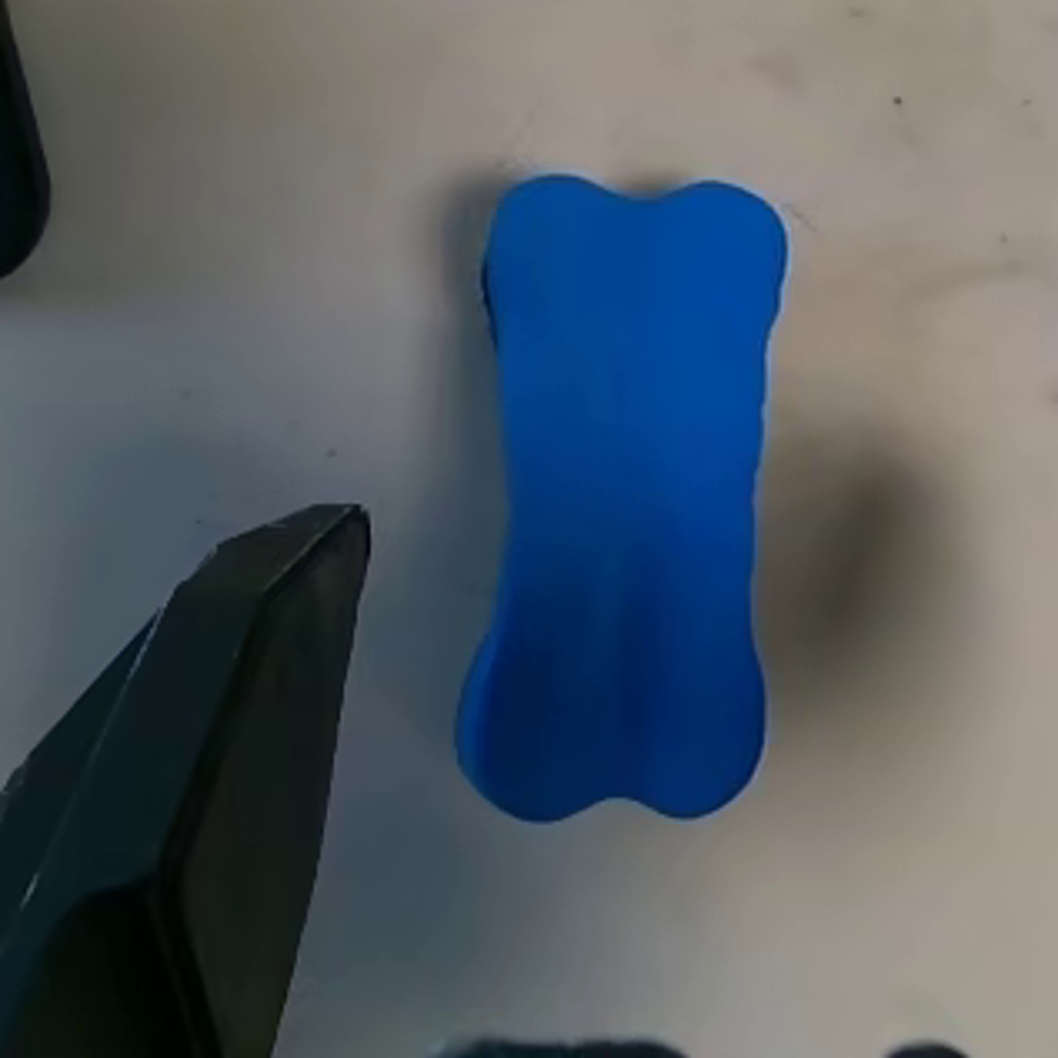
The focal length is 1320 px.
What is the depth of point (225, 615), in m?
0.094
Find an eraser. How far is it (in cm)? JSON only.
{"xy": [629, 488], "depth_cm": 13.6}
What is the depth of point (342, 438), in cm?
15.4
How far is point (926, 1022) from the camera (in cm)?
14.5
